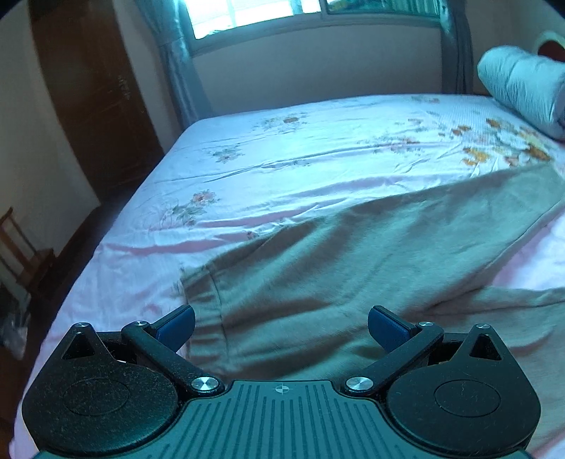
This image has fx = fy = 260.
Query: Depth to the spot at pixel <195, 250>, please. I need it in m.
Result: 0.411 meters.
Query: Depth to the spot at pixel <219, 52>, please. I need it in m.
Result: 1.159 meters.
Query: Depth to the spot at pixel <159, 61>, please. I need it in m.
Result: 1.154 meters.
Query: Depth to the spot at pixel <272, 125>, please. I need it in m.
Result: 0.828 meters.
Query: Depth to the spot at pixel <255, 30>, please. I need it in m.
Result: 1.088 meters.
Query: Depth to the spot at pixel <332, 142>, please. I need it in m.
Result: 0.610 meters.
